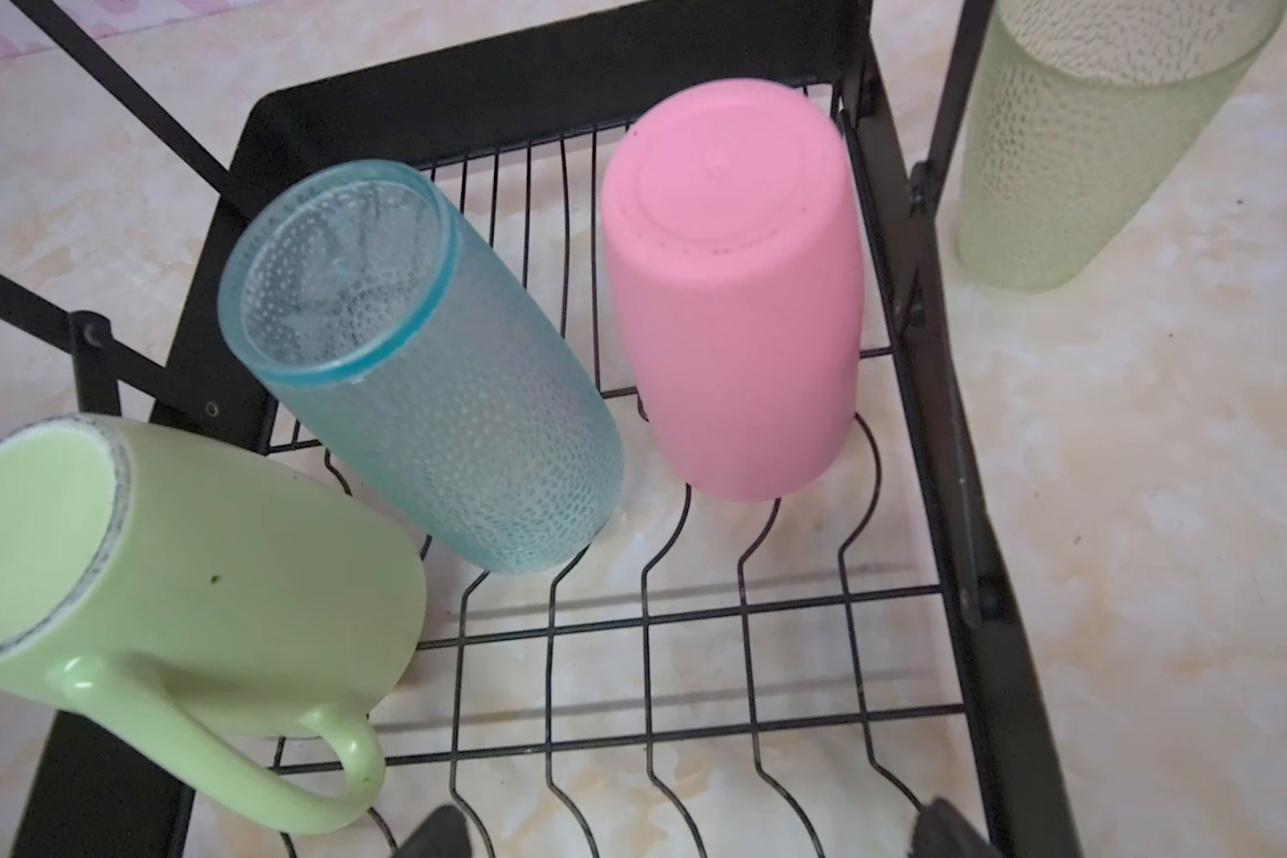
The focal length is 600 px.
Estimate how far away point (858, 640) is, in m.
0.220
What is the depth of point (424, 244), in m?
0.135
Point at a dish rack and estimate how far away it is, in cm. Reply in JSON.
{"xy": [502, 115], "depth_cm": 29.8}
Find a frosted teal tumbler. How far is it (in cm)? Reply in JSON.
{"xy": [383, 323], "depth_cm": 12.9}
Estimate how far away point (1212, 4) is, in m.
0.189
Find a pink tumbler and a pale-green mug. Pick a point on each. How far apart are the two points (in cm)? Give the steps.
Pink tumbler: at (727, 200), depth ≈ 13.6 cm
Pale-green mug: at (140, 575), depth ≈ 13.7 cm
Offset in the image plane ≈ 15.7 cm
Depth offset = 13.7 - 13.6 = 0.1 cm
Total distance = √(offset in the image plane² + depth offset²) = √(15.7² + 0.1²) = 15.7 cm
